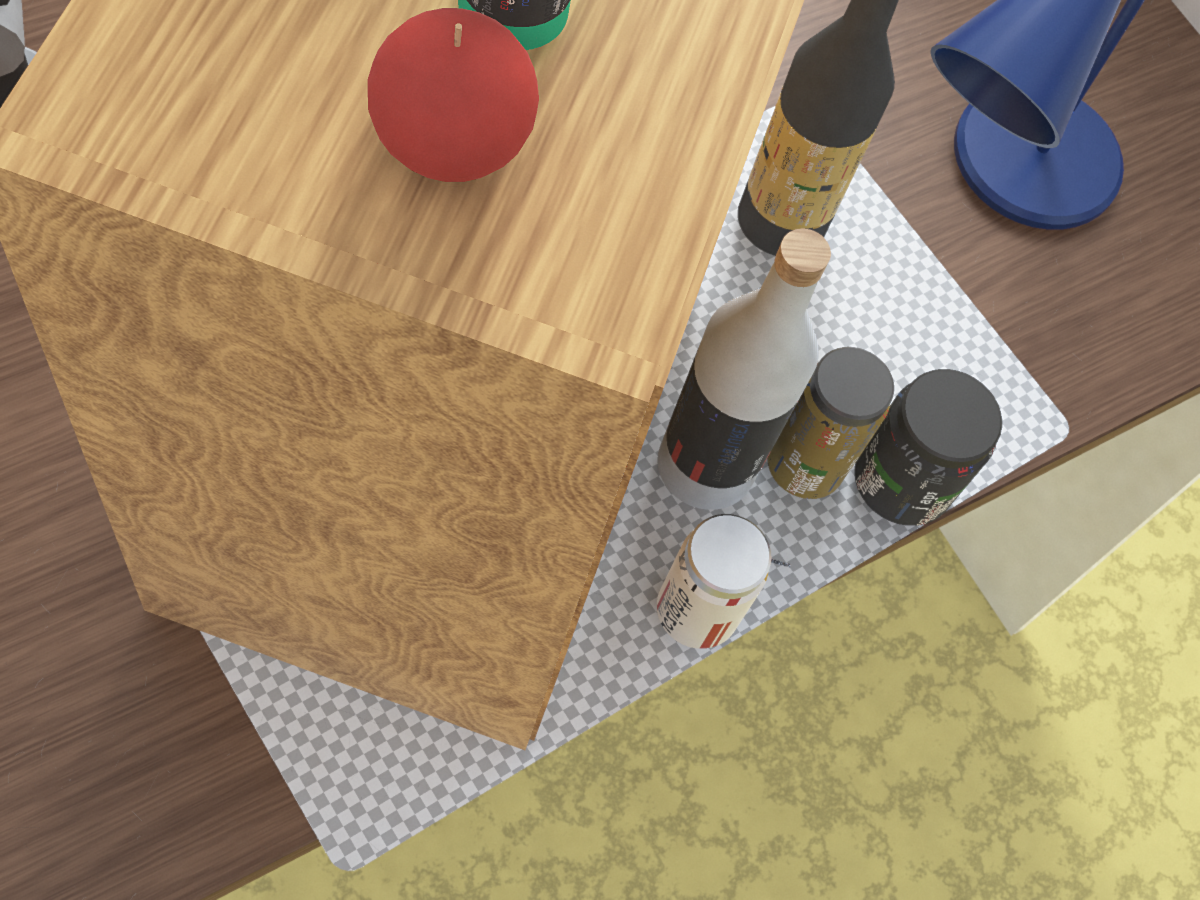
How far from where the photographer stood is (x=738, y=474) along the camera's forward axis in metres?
1.116

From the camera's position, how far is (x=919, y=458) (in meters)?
1.098

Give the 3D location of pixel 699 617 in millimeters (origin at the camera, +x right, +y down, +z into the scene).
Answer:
(68, 114, 1062)

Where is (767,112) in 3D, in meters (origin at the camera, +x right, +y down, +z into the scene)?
(0.143, -0.289, 1.337)

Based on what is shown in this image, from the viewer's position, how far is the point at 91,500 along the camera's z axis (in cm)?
111.0

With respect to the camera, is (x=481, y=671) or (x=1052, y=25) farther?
(x=481, y=671)

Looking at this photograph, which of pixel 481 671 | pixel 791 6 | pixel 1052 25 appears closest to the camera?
pixel 791 6

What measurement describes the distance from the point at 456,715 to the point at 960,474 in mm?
389

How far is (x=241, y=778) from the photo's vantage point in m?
1.042

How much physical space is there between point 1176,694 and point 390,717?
147.3 centimetres

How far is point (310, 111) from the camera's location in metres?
0.636

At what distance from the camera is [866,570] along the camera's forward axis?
2205mm

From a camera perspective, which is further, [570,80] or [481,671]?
[481,671]

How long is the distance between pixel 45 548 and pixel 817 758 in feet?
4.083

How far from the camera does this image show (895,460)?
111.6 centimetres

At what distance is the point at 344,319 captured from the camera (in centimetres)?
62.1

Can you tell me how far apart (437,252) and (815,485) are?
0.594m
